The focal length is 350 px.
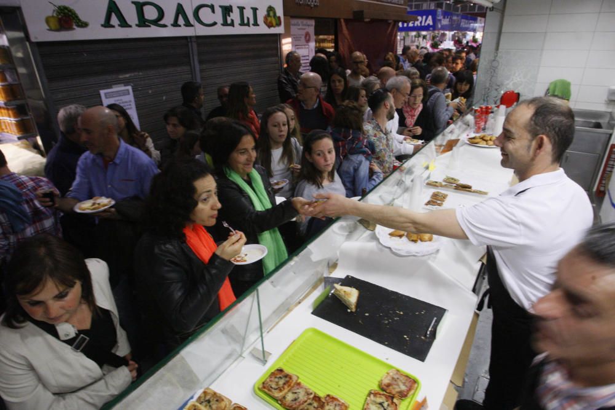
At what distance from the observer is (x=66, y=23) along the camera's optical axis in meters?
4.25

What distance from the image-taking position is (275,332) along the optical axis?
1797 millimetres

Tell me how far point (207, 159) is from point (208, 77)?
424 cm

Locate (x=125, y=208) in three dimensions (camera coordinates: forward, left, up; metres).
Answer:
(2.94, 1.52, -0.03)

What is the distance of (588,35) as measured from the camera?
20.4 feet

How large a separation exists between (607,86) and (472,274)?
20.9 ft

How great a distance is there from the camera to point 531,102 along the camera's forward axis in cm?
204

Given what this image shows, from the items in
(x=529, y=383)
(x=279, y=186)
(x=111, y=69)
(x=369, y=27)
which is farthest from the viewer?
(x=369, y=27)

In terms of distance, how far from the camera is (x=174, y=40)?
568 cm

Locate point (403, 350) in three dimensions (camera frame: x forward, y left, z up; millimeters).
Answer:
(1688, -459, -697)

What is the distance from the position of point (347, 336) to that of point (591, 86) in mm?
7411

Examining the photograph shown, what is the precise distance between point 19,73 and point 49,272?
3928 millimetres

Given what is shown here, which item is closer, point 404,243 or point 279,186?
point 404,243

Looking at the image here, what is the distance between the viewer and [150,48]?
5379 millimetres

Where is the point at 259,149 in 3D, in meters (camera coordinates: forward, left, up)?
(3.82, 0.52, 0.61)

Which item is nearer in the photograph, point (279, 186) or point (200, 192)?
point (200, 192)

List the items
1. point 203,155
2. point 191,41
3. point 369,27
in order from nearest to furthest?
point 203,155
point 191,41
point 369,27

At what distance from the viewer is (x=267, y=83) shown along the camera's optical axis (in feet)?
25.4

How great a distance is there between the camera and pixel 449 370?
1.60 m

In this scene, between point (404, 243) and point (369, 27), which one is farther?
point (369, 27)

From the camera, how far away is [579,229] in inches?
71.5

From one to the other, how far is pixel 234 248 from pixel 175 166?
22.5 inches

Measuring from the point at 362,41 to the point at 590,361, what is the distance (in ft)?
38.1
